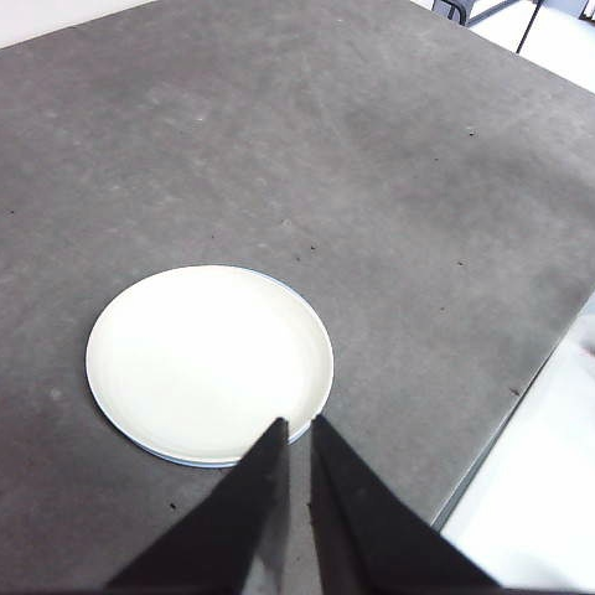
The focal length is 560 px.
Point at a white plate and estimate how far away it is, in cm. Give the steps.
Position in the image: (205, 353)
Endpoints: (100, 406), (319, 319)
Size in pixels = √((319 − 100)² + (406 − 319)²) = 236 px
True size ≈ 20.4 cm
Distance = focal length × true size ÷ size in pixels = 560 × 20.4 ÷ 236 = 48.4 cm
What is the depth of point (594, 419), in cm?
51.9
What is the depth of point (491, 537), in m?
0.440
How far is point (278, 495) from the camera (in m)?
0.097
